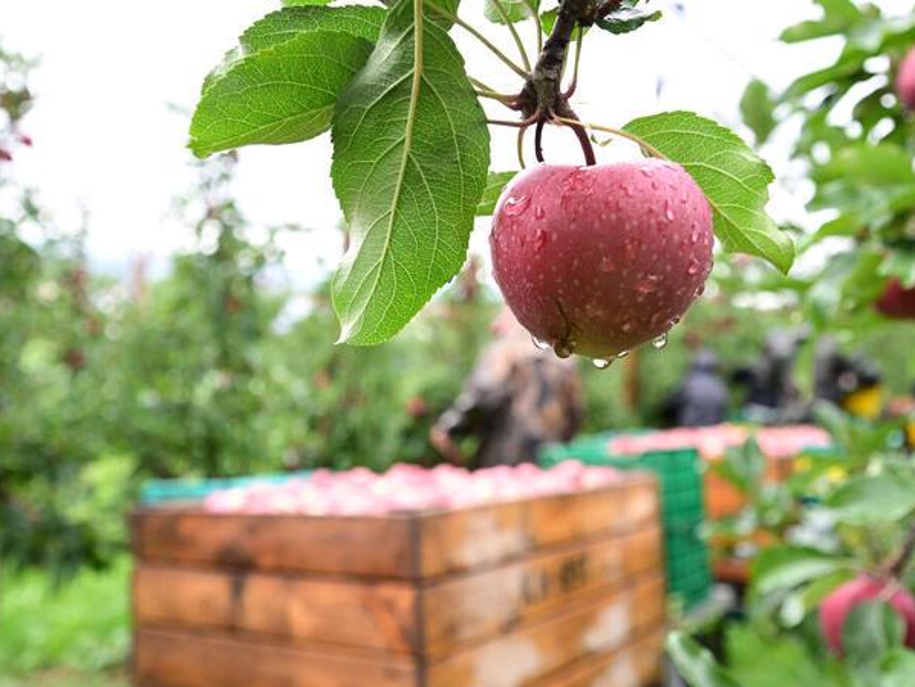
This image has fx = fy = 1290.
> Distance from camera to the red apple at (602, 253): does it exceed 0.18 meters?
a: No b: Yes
b: Yes
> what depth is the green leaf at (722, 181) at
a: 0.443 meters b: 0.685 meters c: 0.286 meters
a: 0.443 meters
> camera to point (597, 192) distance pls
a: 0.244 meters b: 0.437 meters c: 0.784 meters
b: 0.437 meters
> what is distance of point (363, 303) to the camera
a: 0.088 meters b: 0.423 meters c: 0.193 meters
b: 0.423 meters
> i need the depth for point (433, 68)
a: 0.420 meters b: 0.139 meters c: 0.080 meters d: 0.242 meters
a: 0.420 meters
